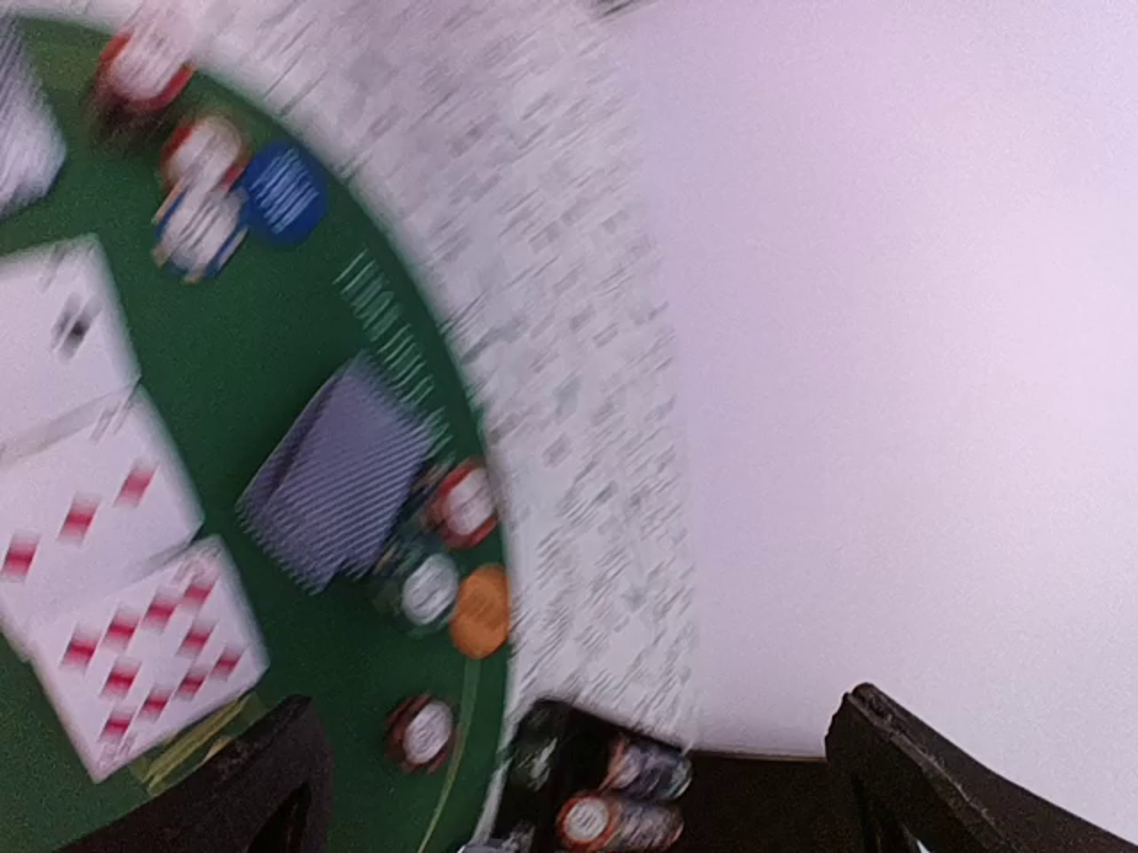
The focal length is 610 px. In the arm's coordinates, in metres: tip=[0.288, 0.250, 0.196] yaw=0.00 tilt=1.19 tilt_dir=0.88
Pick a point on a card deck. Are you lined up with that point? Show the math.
Card deck: at (64, 347)
Going straight down, the gripper lands at: (173, 658)
Gap right in the picture: about -0.066 m
Gap up in the picture: about 0.109 m
Picture right, in the arm's axes = (cos(yaw), sin(yaw)) = (cos(0.00), sin(0.00)) = (1.000, 0.000)
Picture up, in the arm's axes = (-sin(yaw), cos(yaw)) = (0.000, 1.000)
Move = gap right * picture right + gap up * picture up = -0.066 * (1.000, 0.000) + 0.109 * (0.000, 1.000) = (-0.066, 0.109) m
Target = tip + move = (0.288, 0.250) + (-0.066, 0.109) = (0.222, 0.359) m
Distance to move = sqrt((-0.066)^2 + 0.109^2) = 0.127 m
Lined up (within 0.02 m)? 0.127 >= 0.02, so no
